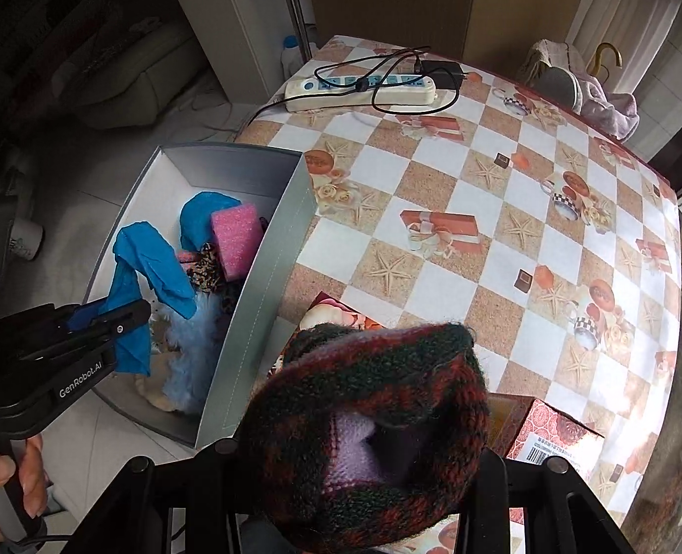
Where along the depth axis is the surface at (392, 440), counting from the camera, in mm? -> 64 mm
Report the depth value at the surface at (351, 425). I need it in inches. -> 2.4 in
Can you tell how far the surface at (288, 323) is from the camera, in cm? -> 33.1 cm
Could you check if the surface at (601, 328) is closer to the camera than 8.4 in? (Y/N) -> N
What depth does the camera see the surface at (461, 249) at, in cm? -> 33.8 cm
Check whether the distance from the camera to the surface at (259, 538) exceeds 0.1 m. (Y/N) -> Y
